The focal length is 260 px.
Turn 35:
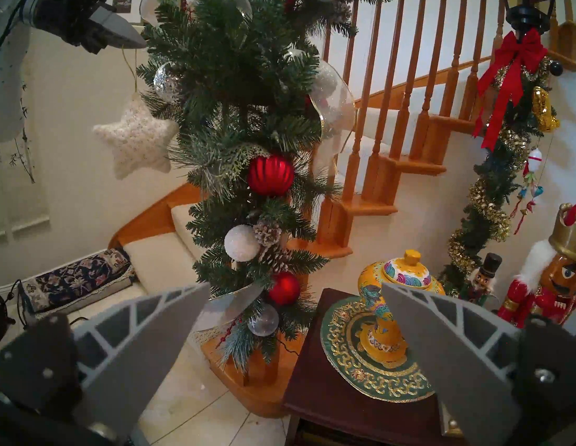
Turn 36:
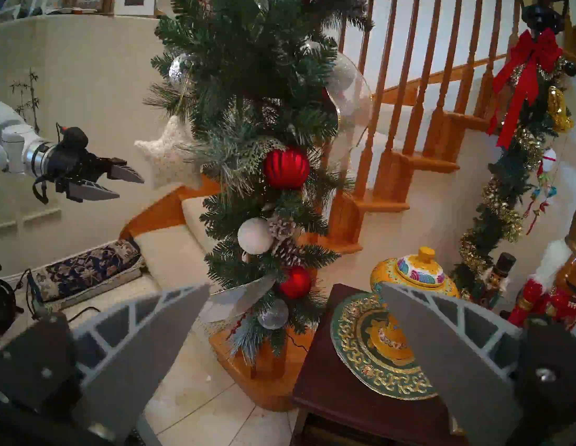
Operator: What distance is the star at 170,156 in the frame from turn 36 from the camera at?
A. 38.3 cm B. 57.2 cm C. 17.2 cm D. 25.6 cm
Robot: A
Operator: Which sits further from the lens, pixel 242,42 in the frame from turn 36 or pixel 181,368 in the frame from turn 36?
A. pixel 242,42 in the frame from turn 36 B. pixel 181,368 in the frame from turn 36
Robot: B
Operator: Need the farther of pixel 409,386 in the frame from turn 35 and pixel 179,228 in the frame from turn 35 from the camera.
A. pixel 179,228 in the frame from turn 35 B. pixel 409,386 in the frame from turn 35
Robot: A
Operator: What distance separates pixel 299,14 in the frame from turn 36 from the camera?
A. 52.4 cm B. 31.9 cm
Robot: B
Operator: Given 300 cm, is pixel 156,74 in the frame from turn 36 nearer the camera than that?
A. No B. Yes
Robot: B
